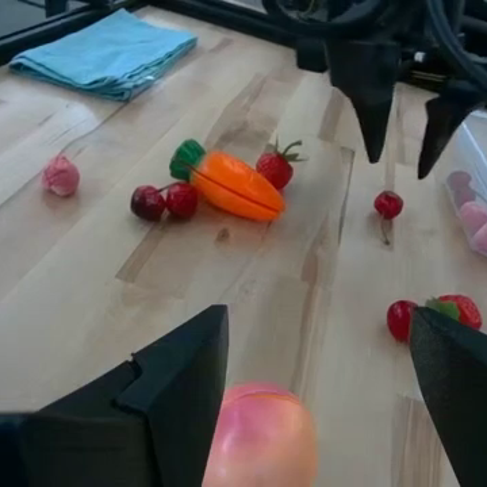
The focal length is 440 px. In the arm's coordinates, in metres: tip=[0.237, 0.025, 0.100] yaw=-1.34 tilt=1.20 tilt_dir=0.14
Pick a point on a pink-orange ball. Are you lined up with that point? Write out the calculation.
Pink-orange ball: pixel (256, 433)
Where the gripper would land if it went straight down: (251, 479)
Gap right in the picture ≈ 0.000 m
Gap up in the picture ≈ 0.016 m
Picture right, in the arm's axes = (cos(yaw), sin(yaw)) = (cos(-1.34), sin(-1.34)) = (0.229, -0.973)
Picture up, in the arm's axes = (-sin(yaw), cos(yaw)) = (0.973, 0.229)
Move = gap right * picture right + gap up * picture up = 0.000 * (0.229, -0.973) + 0.016 * (0.973, 0.229) = (0.016, 0.004) m
Target = tip + move = (0.237, 0.025) + (0.016, 0.004) = (0.253, 0.029) m
Distance to move = sqrt(0.016^2 + 0.004^2) = 0.016 m
Lined up (within 0.02 m)? 0.016 < 0.02, so yes
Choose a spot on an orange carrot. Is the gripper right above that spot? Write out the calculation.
Orange carrot: pixel (230, 183)
Where the gripper would land if it went straight down: (251, 479)
Gap right in the picture ≈ -0.026 m
Gap up in the picture ≈ 0.214 m
Picture right, in the arm's axes = (cos(yaw), sin(yaw)) = (cos(-1.34), sin(-1.34)) = (0.229, -0.973)
Picture up, in the arm's axes = (-sin(yaw), cos(yaw)) = (0.973, 0.229)
Move = gap right * picture right + gap up * picture up = -0.026 * (0.229, -0.973) + 0.214 * (0.973, 0.229) = (0.202, 0.074) m
Target = tip + move = (0.237, 0.025) + (0.202, 0.074) = (0.439, 0.099) m
Distance to move = sqrt(0.202^2 + 0.074^2) = 0.215 m
Lined up (within 0.02 m)? 0.215 >= 0.02, so no
